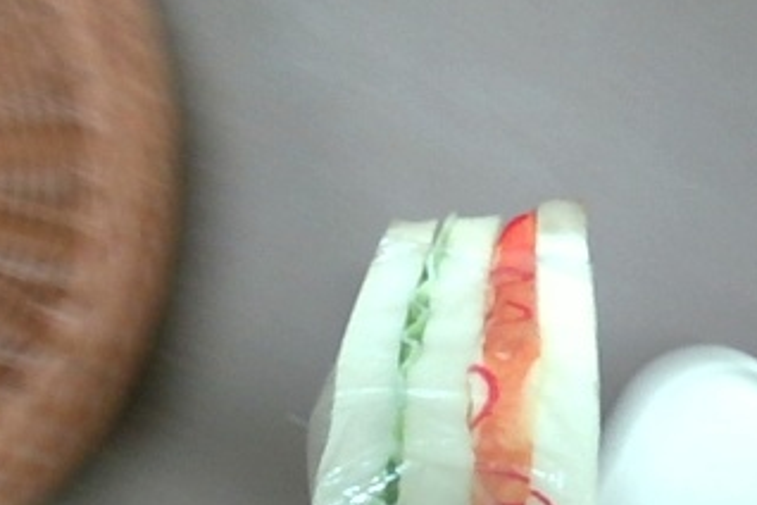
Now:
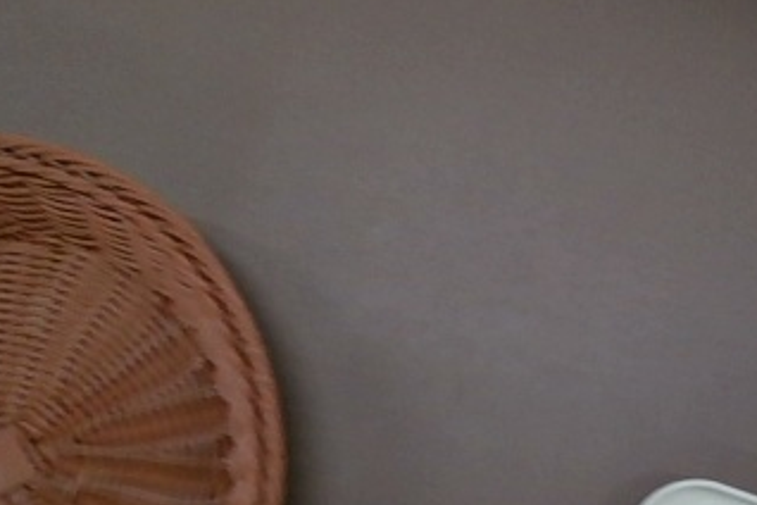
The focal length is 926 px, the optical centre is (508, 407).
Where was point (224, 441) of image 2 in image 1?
[81, 188]
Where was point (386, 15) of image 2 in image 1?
out of view
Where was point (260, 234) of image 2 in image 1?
out of view
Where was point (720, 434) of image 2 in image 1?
out of view
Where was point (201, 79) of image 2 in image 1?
out of view
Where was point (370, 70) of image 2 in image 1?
out of view
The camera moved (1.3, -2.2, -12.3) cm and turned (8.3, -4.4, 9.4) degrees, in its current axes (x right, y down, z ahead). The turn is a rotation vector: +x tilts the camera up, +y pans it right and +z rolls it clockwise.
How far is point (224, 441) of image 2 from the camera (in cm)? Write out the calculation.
In image 1: (81, 188)
Lens distortion: small
Without the rotation = (81, 188) rotated by (-8.3, 4.4, -9.4) degrees = (153, 393)
Shift in x = 153 - 224 = -71 px
Pixels from centre = 153 - 508 = -355 px
Depth = (focal length × move right - pixels from centre × move ahead) / shift = (926 × 1.3 - (-355) × (-12.3)) / (-71) = (1203.8 - 4366.5) / (-71) = -3162.7 / (-71) = 44.5 cm
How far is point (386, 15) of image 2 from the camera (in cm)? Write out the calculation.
In image 1: out of view, so can't triangulate
Depth by eye ≈ 45.8 cm
